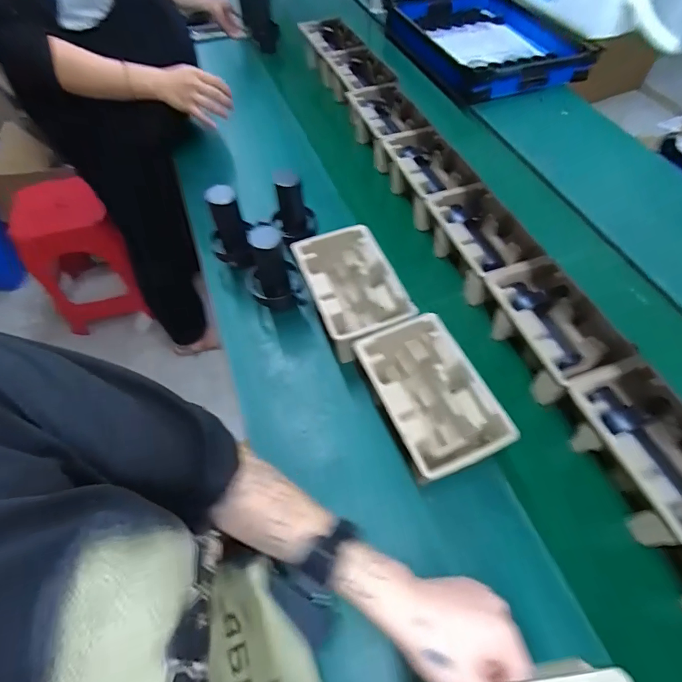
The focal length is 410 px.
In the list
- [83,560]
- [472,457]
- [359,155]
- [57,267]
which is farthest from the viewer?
[57,267]

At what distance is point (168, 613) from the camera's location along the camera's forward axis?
0.731ft

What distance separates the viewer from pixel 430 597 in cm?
34.5

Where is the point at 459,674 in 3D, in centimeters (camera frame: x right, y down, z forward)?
(8.8, 24.5, 31.6)

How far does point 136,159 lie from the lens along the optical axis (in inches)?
37.31

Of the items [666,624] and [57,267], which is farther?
[57,267]

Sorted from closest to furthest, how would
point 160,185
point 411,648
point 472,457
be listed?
point 411,648
point 472,457
point 160,185

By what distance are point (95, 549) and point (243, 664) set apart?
0.619 ft

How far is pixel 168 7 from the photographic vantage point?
0.960 m

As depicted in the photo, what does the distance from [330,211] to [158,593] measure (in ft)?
3.743

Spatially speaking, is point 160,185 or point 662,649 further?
point 160,185

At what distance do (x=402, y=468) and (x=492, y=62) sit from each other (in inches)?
54.85

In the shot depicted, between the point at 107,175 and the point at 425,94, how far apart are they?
0.926m

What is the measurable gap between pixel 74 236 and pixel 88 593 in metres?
1.543

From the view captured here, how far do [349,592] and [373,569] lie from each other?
2.6 cm

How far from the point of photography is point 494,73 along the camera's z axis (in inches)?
47.81

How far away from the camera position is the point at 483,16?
1.542 meters

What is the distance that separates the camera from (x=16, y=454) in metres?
0.195

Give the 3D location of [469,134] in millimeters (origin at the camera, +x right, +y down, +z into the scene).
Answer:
(387, -622, 1191)

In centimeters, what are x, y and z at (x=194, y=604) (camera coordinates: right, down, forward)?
(-8.1, 14.6, 24.1)

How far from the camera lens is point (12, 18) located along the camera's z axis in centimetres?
67.8

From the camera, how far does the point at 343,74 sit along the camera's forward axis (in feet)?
3.676

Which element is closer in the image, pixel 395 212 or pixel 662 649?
pixel 662 649
